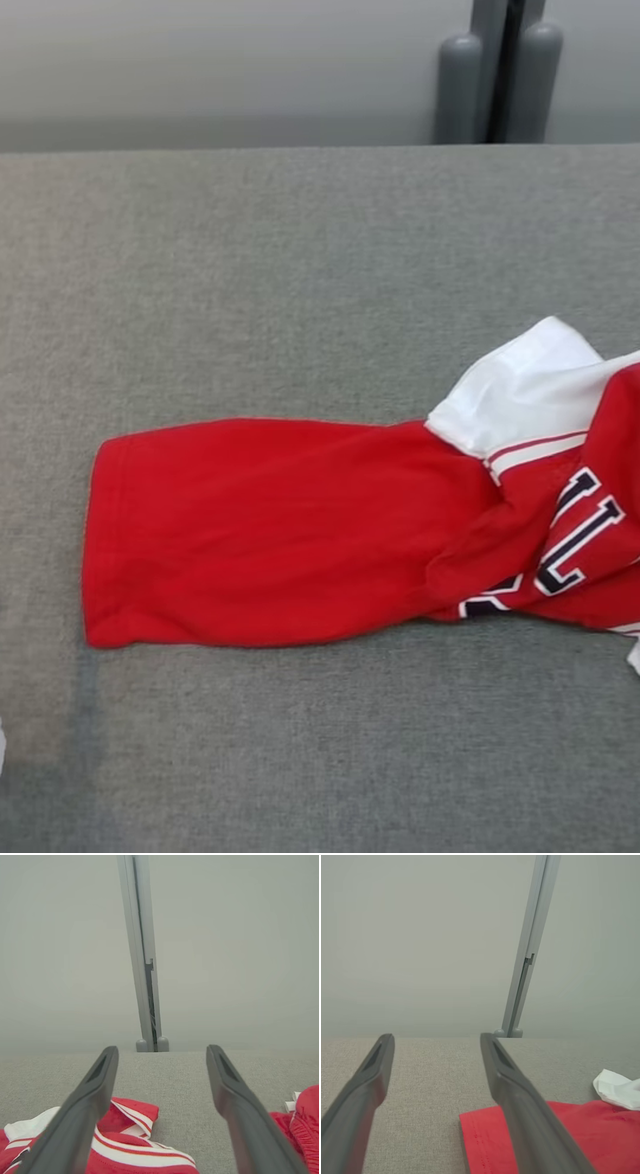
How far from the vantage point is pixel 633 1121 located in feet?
0.843

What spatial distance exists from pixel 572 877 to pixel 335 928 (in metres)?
0.669

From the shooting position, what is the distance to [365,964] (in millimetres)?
591

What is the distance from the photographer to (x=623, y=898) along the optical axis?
0.722 meters

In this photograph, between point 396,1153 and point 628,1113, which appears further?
point 628,1113

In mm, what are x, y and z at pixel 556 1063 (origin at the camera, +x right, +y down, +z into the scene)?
(131, 86, 403)

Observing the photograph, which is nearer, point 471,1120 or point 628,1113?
point 471,1120

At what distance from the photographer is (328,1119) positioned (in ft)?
0.175

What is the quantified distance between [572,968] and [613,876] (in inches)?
10.66

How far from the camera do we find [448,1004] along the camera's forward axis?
2.333ft

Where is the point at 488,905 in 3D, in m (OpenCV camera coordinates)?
(0.020, -0.301, 0.624)

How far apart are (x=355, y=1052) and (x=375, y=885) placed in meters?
0.436

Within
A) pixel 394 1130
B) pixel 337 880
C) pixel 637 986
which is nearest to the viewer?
pixel 394 1130

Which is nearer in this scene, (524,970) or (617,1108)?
(617,1108)

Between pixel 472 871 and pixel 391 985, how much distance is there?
14.94 inches

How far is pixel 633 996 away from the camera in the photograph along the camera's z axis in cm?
88.8

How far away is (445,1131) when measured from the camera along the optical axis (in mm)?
234

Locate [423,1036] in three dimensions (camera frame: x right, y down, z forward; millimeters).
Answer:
(-197, 78, 733)

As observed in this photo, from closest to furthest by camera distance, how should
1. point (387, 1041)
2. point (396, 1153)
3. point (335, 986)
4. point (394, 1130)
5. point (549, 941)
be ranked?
point (387, 1041) < point (396, 1153) < point (394, 1130) < point (335, 986) < point (549, 941)

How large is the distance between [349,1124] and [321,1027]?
740mm

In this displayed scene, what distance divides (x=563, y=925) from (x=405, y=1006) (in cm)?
54.5

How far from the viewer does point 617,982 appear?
84.5 cm

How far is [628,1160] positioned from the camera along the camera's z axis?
21.0cm
